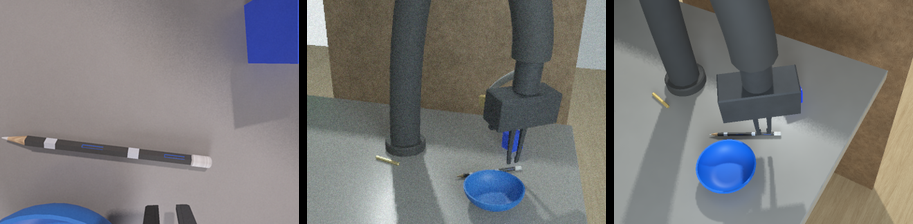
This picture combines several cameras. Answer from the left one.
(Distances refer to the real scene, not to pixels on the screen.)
How far does pixel column 168, row 13 sit from pixel column 117, row 27? About 3.1 cm, straight-line.
The pencil near column 112, row 150 and pixel column 165, row 217: distance? I get 7.2 cm.
Estimate depth: the pencil near column 112, row 150. Somewhere near 12.0 cm.
Let me know whether pixel column 117, row 27 is farther from the camera than 5.2 cm. Reply YES or NO. YES
How far back from the lens is pixel column 165, row 217? About 14.3 cm from the camera.
What's the distance to pixel column 168, row 13 from the camera position? About 10.5 cm from the camera.
